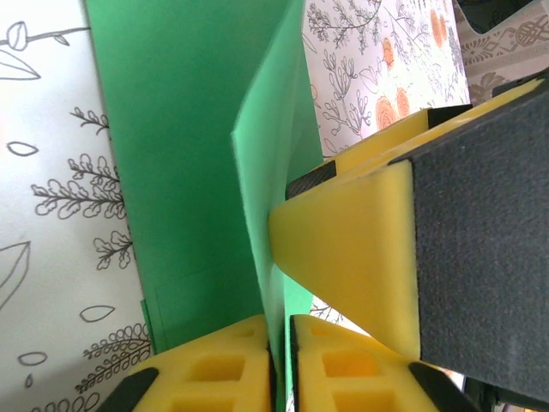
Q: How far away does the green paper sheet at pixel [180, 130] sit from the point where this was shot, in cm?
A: Approximately 9.3 cm
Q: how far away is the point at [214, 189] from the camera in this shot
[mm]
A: Approximately 101 mm
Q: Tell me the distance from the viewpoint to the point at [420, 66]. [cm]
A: Approximately 29.6 cm
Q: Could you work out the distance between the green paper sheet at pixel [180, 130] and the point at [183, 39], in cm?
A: Approximately 2.8 cm
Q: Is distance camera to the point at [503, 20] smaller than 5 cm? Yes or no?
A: No
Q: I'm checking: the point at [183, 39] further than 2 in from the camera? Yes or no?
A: Yes
